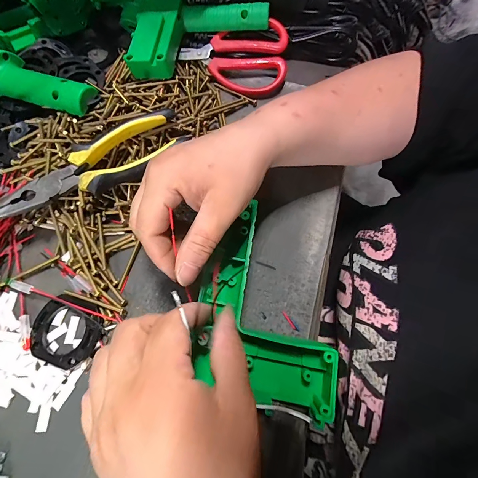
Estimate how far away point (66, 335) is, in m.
0.227
